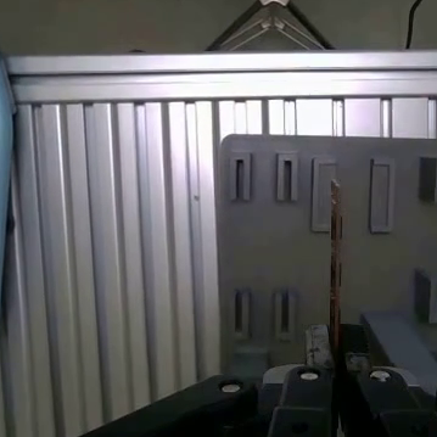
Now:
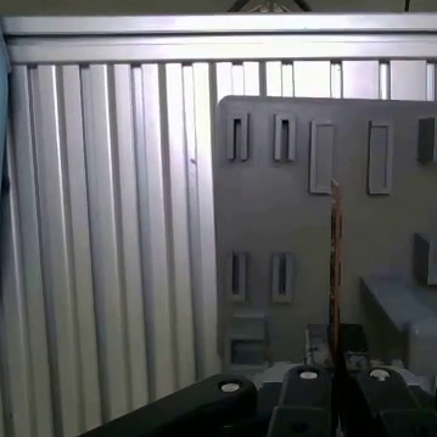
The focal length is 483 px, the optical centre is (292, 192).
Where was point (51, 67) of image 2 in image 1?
[55, 106]
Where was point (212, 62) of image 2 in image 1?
[215, 100]
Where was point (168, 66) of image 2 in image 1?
[171, 104]
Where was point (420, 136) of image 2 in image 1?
[421, 175]
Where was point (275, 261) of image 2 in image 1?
[278, 298]
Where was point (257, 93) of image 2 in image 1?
[260, 131]
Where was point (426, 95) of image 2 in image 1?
[428, 132]
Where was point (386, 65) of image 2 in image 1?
[388, 102]
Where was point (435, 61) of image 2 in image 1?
[436, 98]
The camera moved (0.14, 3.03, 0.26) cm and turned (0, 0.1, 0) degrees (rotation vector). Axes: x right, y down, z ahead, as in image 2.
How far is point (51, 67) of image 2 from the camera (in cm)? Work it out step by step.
In image 1: (55, 106)
Lens distortion: small
Corrected for the turn = (55, 106) rotated by (0, -0.1, 0) degrees = (54, 106)
Parallax in y = 106 − 67 = 39 px
Pixels from centre = 106 − 192 = -86 px
Depth = (focal length × move down − pixels from centre × move ahead) / parallax = (483 × 3.03 − (-86) × 0.26) / 39 = (1463.49 − (-22.36)) / 39 = 1485.85 / 39 = 38.1 cm
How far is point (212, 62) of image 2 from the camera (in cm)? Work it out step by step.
In image 1: (215, 100)
Lens distortion: small
Corrected for the turn = (215, 100) rotated by (0, -0.1, 0) degrees = (214, 100)
Parallax in y = 100 − 62 = 38 px
Pixels from centre = 100 − 192 = -92 px
Depth = (focal length × move down − pixels from centre × move ahead) / parallax = (483 × 3.03 − (-92) × 0.26) / 38 = (1463.49 − (-23.92)) / 38 = 1487.41 / 38 = 39.1 cm
